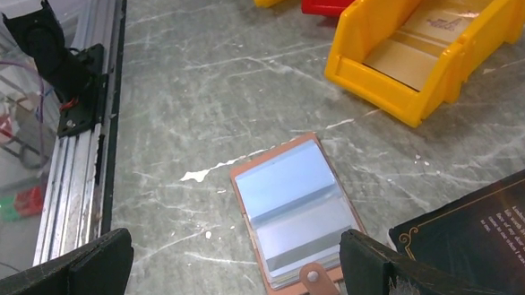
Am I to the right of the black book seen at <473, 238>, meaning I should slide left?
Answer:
no
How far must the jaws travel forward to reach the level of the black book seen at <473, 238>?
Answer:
Something like 66mm.
